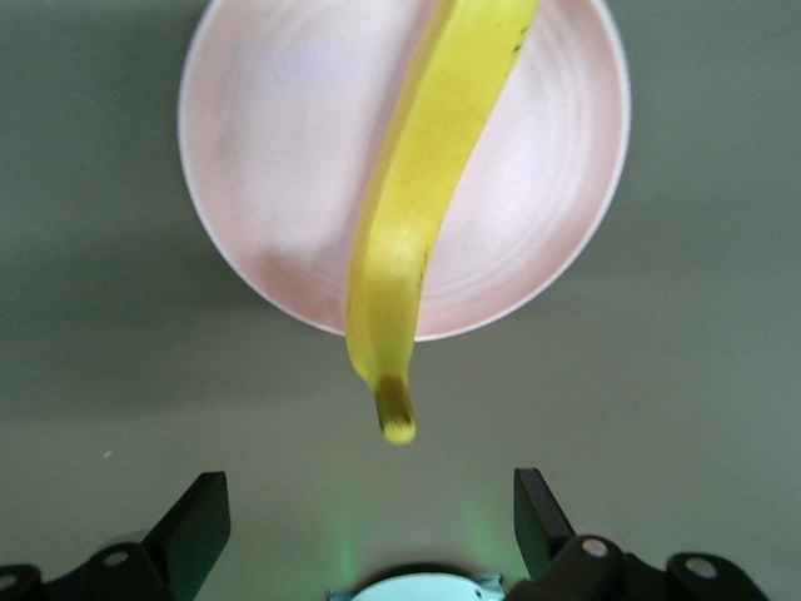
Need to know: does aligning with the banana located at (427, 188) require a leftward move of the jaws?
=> no
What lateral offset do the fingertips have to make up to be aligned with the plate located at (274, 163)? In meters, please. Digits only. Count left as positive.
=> 0.050
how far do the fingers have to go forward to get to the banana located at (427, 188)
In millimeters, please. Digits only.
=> 59
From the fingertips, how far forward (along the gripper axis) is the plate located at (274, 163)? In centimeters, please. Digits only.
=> 8.1
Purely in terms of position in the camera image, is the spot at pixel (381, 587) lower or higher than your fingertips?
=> lower
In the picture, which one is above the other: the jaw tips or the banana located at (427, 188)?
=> the banana located at (427, 188)
